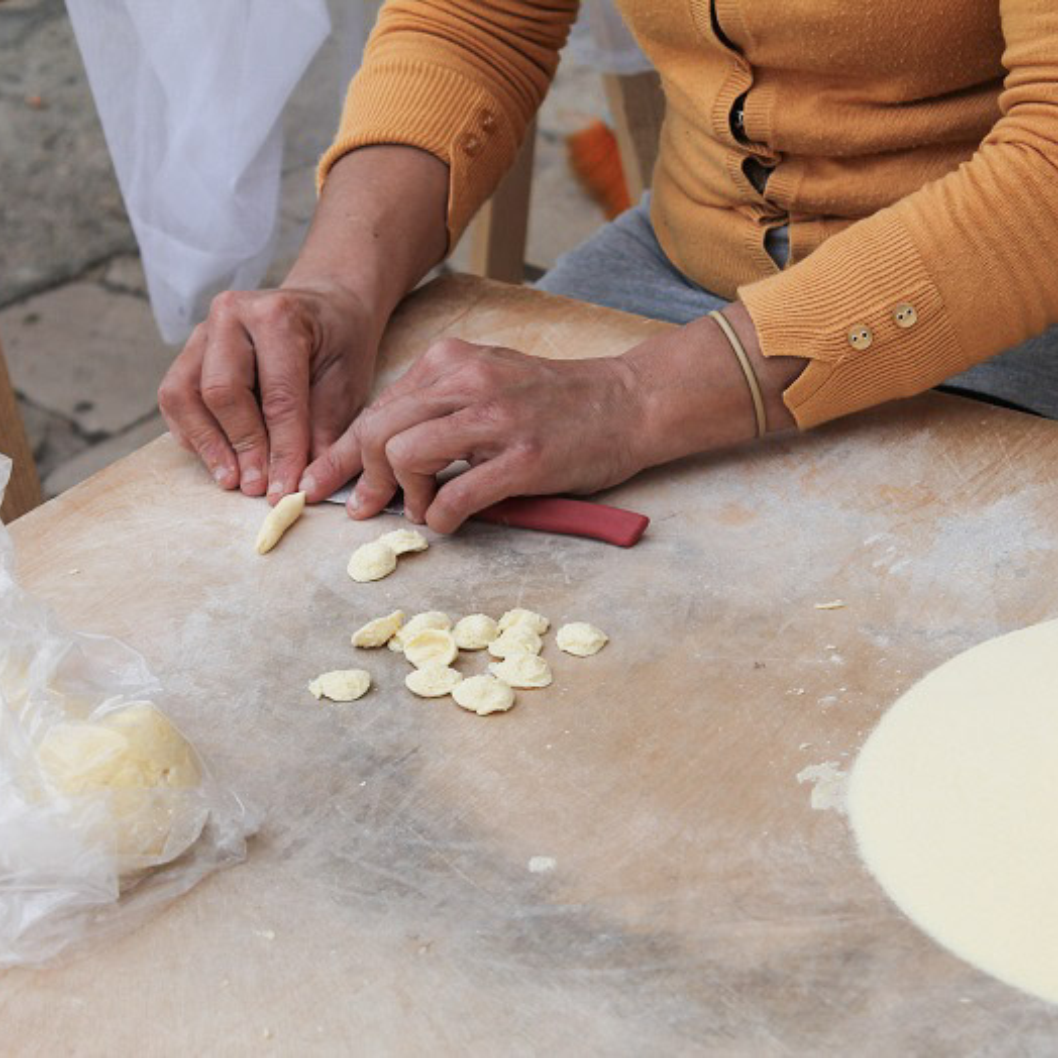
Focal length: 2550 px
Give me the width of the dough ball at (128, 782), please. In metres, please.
about 0.069 metres
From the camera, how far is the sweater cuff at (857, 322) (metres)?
about 1.241 metres
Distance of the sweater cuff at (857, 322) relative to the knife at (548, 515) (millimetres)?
about 178 millimetres
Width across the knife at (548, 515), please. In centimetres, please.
about 1.6 centimetres
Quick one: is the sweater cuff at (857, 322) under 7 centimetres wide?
no
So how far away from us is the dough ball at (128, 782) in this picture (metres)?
about 1.030 metres
